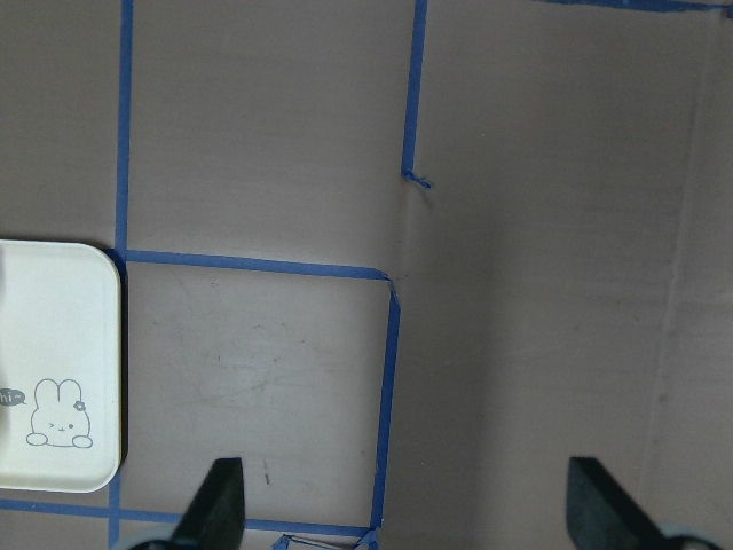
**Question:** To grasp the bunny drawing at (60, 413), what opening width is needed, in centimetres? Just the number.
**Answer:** 4.7

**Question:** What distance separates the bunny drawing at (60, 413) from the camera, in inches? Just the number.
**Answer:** 18.6

